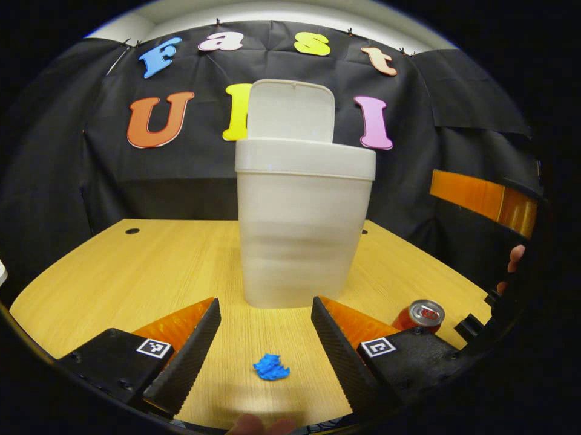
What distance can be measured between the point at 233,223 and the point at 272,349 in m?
0.534

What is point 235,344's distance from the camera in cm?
19.3

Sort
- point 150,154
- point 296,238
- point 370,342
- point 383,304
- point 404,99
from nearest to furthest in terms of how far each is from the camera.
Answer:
point 370,342
point 296,238
point 383,304
point 150,154
point 404,99

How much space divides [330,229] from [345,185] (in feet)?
0.224

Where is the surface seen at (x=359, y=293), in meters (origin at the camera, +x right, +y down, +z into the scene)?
(0.135, 0.161, 0.325)

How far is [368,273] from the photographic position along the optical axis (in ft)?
1.281

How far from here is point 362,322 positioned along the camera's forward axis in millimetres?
102

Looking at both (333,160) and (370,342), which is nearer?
(370,342)

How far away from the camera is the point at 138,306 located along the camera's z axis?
0.209 meters

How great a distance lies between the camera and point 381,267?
0.414m

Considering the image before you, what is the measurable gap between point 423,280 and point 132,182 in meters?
1.011

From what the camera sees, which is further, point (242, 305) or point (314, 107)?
point (314, 107)

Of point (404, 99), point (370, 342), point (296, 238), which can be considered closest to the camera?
point (370, 342)

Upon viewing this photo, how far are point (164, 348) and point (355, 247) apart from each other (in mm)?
271

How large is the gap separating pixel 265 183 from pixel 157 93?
783 mm

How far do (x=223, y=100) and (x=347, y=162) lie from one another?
624mm

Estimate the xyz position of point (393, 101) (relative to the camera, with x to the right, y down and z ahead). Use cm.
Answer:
(49.4, -60.1, 63.6)

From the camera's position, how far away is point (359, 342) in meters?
0.079

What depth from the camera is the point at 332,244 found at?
0.258 meters

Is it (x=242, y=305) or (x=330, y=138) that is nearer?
(x=242, y=305)

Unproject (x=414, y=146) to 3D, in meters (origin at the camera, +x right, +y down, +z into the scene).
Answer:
(0.589, -0.374, 0.711)

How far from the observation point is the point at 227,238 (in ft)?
1.755

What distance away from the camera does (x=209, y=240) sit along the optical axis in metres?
0.507
